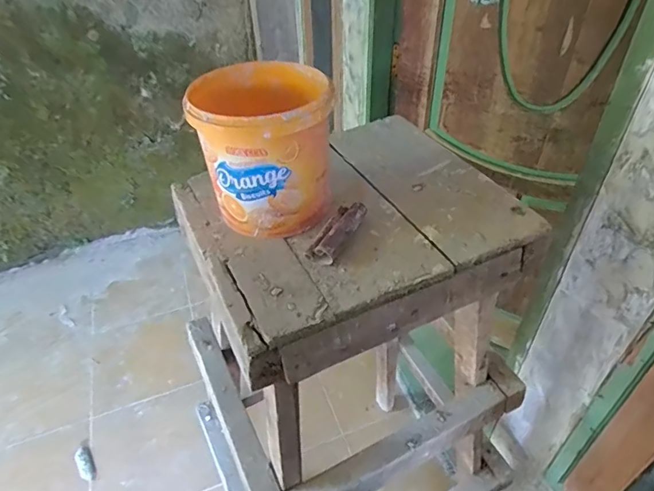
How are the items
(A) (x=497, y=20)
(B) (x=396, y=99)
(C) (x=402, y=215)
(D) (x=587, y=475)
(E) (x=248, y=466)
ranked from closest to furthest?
1. (C) (x=402, y=215)
2. (E) (x=248, y=466)
3. (D) (x=587, y=475)
4. (A) (x=497, y=20)
5. (B) (x=396, y=99)

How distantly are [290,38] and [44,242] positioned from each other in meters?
1.329

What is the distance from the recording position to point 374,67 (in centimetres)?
130.5

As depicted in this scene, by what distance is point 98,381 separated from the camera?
166.2 centimetres

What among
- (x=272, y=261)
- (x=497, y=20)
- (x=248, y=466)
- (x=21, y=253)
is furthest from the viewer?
(x=21, y=253)

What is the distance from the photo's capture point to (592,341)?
2.371ft

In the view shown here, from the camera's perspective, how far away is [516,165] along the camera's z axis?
126.8 centimetres

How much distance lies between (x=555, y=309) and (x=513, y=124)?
0.618 meters

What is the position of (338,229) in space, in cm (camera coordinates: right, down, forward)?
(1.4, -1.9, 53.7)

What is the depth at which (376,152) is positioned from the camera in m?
0.695

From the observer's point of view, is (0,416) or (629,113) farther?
(0,416)

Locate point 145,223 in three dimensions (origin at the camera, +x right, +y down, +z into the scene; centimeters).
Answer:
(-85.1, -10.1, 217.5)

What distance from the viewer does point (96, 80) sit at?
1.754 metres

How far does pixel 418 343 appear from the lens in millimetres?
1693

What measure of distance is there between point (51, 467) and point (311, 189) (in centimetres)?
139.6

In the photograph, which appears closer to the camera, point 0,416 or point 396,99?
point 396,99

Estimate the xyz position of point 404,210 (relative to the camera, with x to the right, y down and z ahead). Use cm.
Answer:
(10.1, -4.6, 58.7)

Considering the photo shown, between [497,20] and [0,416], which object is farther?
[0,416]

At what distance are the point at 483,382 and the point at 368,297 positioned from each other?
39.3cm

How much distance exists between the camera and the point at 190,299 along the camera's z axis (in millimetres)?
1917

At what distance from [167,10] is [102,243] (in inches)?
40.89

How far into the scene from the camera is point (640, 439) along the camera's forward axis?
2.188 feet

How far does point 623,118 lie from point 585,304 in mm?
295
